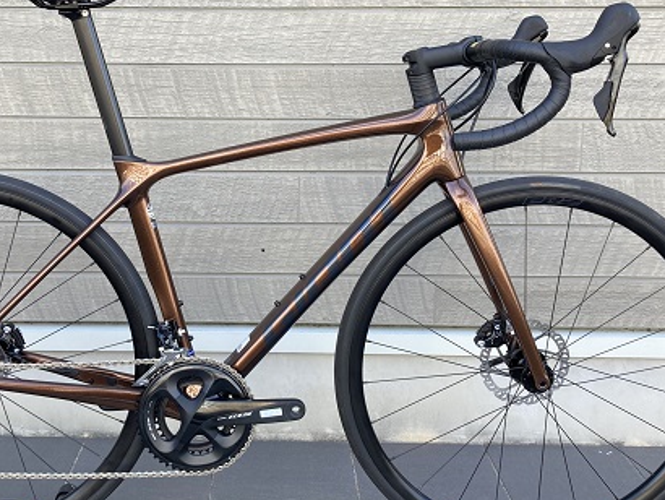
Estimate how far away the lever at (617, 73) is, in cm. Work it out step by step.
Endpoints: (635, 25), (611, 137)
Physical size ≈ 15.5 cm
Size in pixels = √((635 - 611)² + (137 - 25)²) = 115 px
Focal length ≈ 840 px
Distance from the camera = focal length · physical size / size in pixels = 840 · 15.5 / 115 = 113.2 cm
